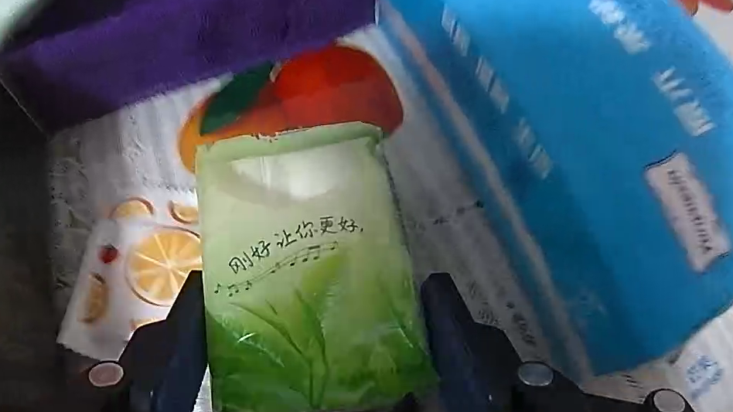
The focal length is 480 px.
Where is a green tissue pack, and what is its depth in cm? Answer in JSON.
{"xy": [316, 325], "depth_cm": 9.9}
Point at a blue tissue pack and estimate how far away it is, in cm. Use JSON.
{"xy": [638, 185], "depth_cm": 8.8}
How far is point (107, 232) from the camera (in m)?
0.150
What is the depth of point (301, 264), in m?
0.106
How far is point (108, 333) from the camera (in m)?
0.130
